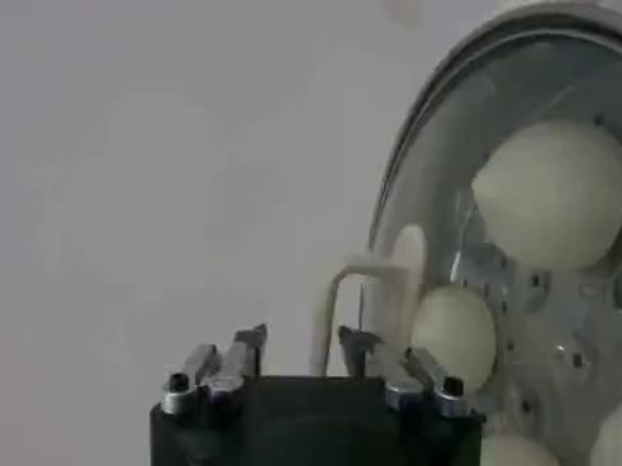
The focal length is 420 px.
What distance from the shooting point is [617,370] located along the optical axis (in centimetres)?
19.4

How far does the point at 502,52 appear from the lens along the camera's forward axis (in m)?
0.224

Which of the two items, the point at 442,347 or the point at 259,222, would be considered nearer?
the point at 442,347

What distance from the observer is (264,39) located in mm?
535

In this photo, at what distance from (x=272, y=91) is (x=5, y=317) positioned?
458 millimetres

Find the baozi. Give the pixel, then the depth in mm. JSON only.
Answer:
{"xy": [552, 191], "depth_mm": 203}

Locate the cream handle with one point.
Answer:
[324,319]

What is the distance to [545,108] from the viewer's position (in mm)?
239

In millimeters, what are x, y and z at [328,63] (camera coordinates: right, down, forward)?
(22, -219, 544)

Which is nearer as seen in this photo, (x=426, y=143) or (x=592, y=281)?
(x=592, y=281)

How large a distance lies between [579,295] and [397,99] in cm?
39.7

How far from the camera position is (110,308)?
533 mm

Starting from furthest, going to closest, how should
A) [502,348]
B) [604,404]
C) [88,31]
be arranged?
[88,31] > [502,348] > [604,404]

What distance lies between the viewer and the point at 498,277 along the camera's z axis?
0.942 feet

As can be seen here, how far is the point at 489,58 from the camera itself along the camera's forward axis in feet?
0.746

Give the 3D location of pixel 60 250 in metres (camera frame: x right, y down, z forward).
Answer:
(-0.328, 0.022, 0.523)

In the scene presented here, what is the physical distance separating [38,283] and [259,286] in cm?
28.9

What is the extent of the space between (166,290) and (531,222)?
0.451m

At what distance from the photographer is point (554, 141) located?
21.0 centimetres
